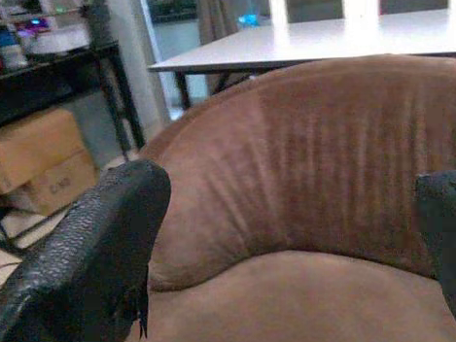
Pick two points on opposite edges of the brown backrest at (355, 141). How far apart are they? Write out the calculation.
Physical size ≈ 39.2 cm
Endpoints: (351, 59), (362, 257)
Apparent size = √((362 − 351)² + (257 − 59)²) = 198 px
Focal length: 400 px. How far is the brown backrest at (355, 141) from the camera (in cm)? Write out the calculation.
Distance from the camera = focal length × physical size / apparent size = 400 × 39.2 / 198 = 79.2 cm
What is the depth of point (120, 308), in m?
0.07
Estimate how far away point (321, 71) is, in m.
0.80
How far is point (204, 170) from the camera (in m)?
0.77
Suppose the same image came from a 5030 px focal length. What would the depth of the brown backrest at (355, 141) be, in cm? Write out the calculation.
Distance from the camera = focal length × physical size / apparent size = 5030 × 39.2 / 198 = 995.8 cm
